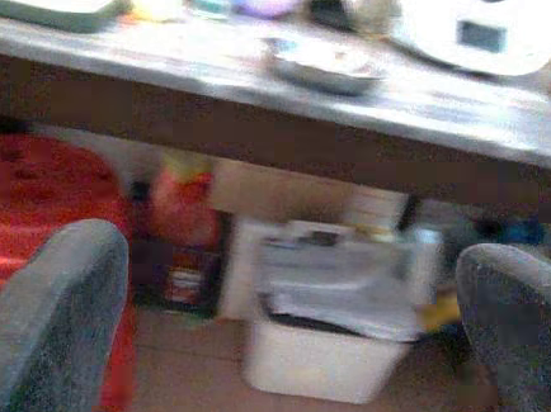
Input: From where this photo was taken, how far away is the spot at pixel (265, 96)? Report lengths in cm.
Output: 53.9 cm
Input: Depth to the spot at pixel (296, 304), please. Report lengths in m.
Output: 0.990 m
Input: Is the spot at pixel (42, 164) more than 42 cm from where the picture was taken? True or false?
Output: true
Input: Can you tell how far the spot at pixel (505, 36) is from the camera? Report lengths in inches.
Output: 37.2 in
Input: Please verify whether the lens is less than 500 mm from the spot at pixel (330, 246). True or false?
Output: false
